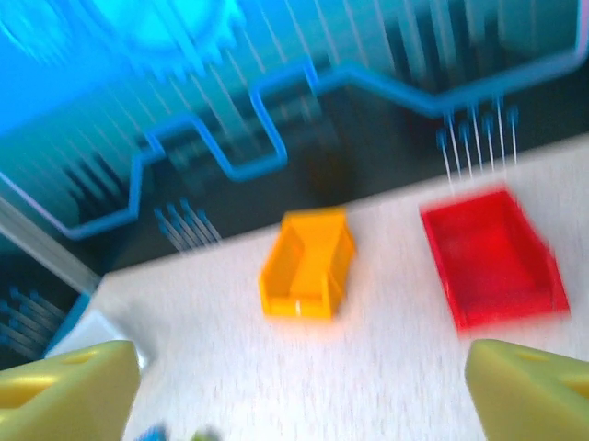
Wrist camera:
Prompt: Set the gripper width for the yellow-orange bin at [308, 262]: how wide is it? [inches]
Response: approximately 5.5 in

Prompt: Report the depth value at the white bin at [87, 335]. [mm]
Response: approximately 704 mm

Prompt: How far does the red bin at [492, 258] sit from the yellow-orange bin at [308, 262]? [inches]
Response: approximately 11.6 in

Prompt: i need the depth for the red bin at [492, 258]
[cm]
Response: approximately 50.6 cm

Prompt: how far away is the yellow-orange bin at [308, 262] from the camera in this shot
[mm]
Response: approximately 652 mm

